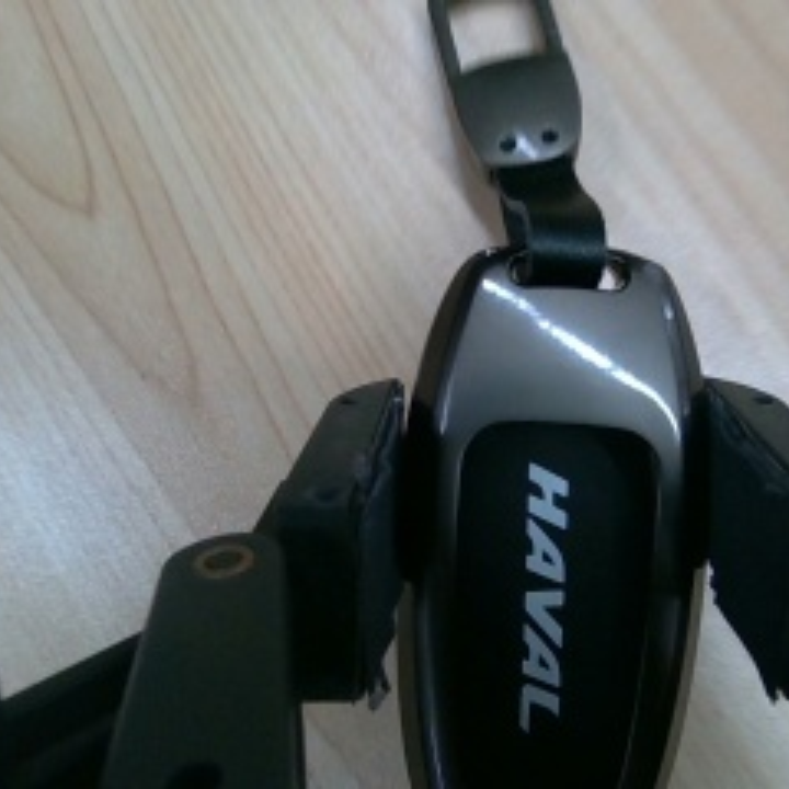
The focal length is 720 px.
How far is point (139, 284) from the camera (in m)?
0.126
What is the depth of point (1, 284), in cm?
12.7
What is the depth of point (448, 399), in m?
0.082
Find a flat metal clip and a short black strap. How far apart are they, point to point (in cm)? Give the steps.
Flat metal clip: at (507, 80), depth ≈ 12.0 cm
Short black strap: at (550, 215), depth ≈ 8.5 cm
Gap across the image ≈ 3.2 cm
Depth gap = 12.0 − 8.5 = 3.5 cm
Distance = √(gap across the image² + depth gap²) = √(3.2² + 3.5²) = 4.7 cm
